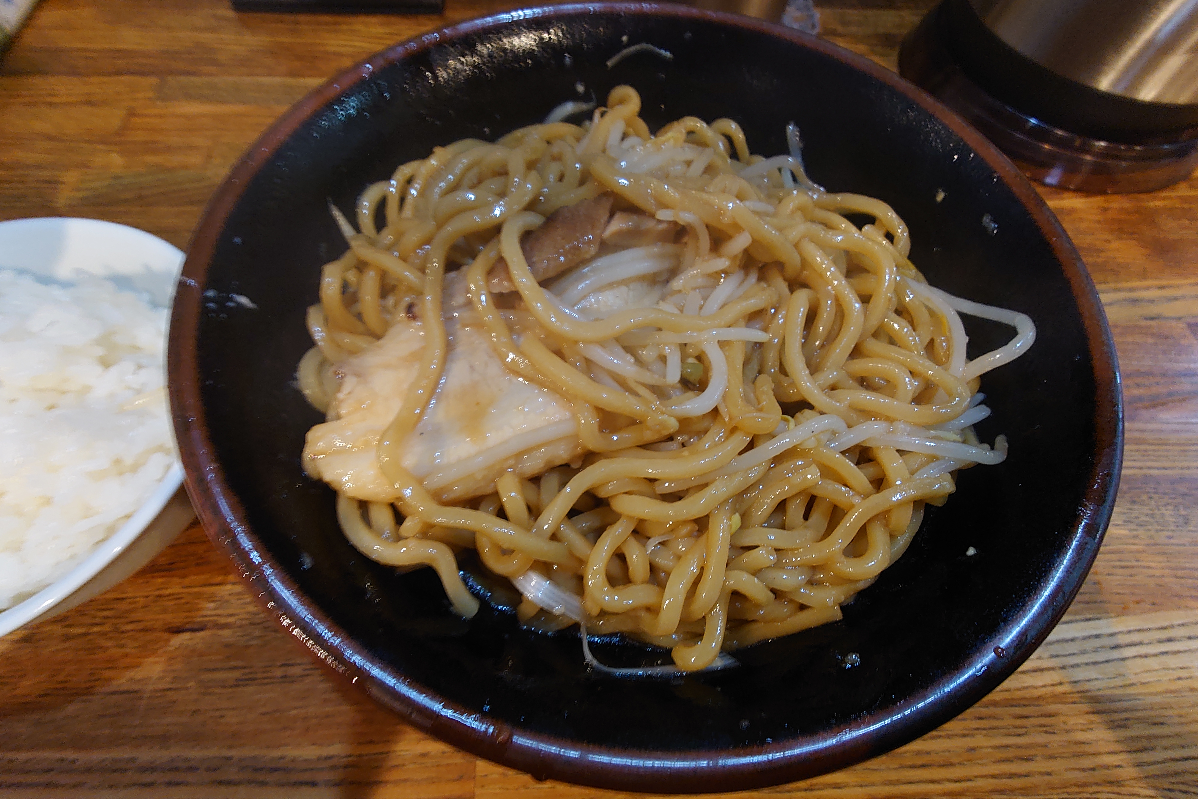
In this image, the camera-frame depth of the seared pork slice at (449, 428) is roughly 16 cm.
